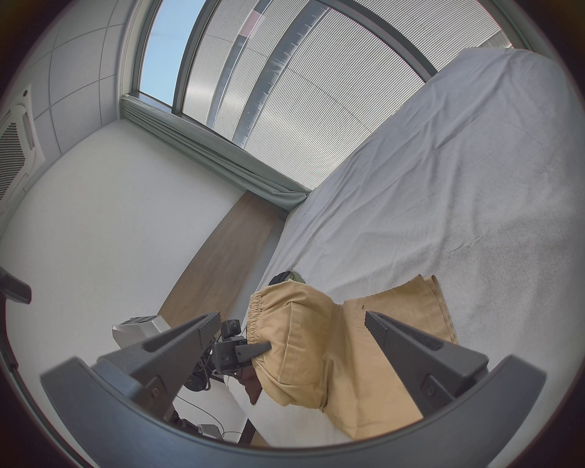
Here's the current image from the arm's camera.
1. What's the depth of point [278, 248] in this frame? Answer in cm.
114.0
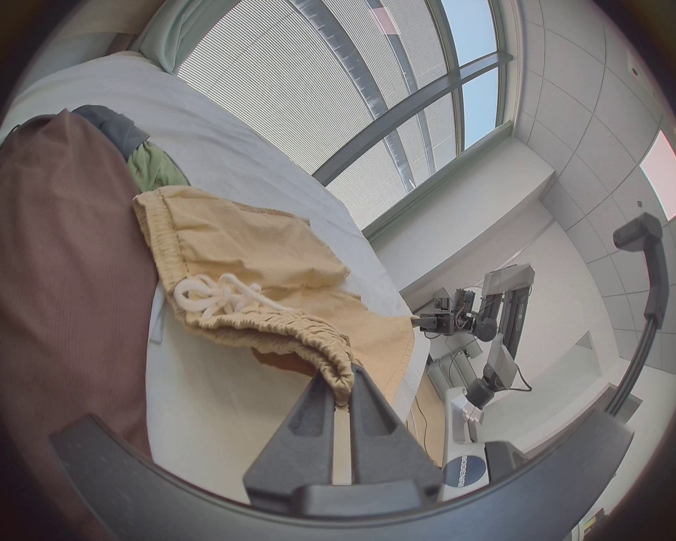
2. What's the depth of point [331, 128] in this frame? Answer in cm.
119.6
